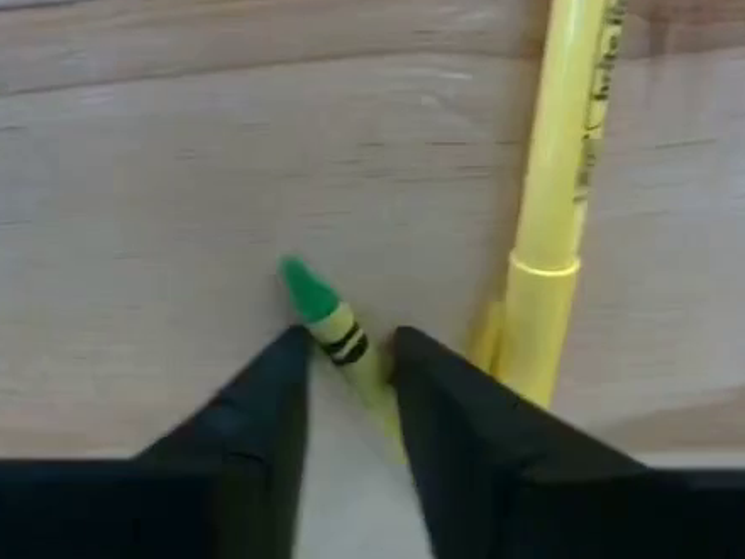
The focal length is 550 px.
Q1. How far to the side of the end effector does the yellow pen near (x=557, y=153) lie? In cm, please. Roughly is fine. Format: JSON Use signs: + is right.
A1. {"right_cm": 3}

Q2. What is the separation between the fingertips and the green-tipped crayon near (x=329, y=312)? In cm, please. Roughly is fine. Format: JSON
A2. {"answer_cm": 2}

